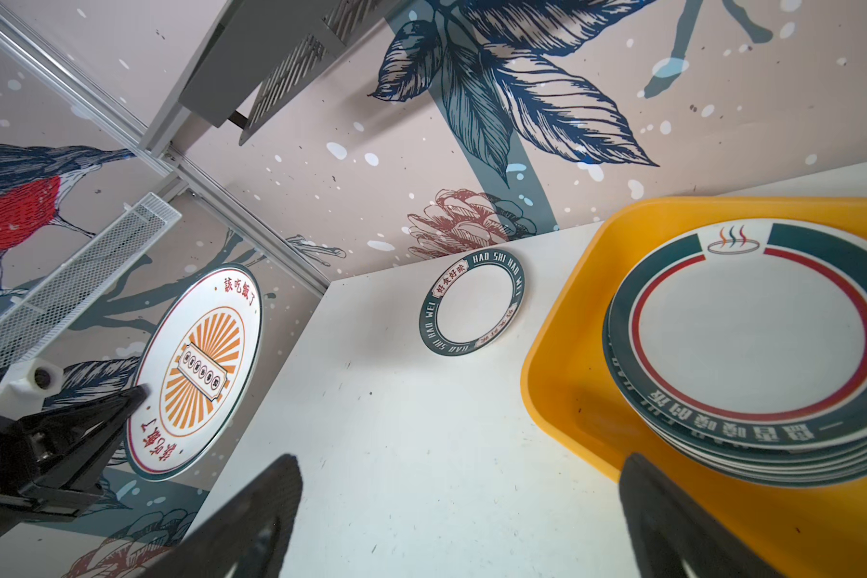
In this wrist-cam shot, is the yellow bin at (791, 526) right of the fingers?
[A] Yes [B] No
A
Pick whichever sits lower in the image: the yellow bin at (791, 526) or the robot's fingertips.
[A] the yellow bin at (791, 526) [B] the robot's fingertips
A
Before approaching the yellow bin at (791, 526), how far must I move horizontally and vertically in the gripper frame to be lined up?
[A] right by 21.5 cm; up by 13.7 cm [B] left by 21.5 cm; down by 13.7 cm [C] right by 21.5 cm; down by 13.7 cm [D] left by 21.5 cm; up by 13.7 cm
C
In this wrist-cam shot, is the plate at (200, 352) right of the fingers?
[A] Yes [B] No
B
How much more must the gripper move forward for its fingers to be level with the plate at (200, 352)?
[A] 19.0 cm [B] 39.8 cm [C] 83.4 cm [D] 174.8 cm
A
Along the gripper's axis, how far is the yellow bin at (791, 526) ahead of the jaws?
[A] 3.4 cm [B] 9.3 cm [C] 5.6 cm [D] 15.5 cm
C
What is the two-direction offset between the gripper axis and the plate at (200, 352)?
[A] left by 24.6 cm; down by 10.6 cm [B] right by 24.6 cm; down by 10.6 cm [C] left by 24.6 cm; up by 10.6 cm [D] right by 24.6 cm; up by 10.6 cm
A
